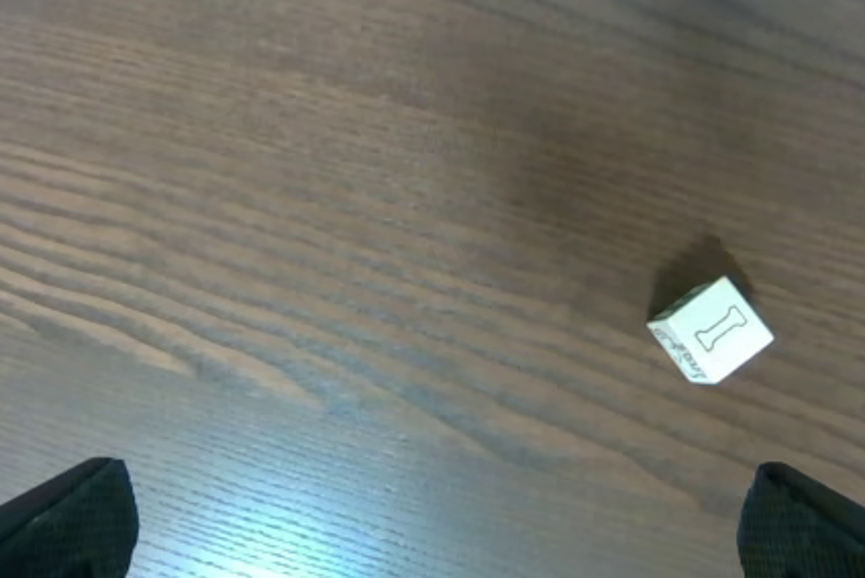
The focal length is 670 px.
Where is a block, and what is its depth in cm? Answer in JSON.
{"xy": [708, 329], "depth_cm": 25.3}
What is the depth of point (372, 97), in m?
0.305
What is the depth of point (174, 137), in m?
0.305
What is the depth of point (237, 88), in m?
0.308
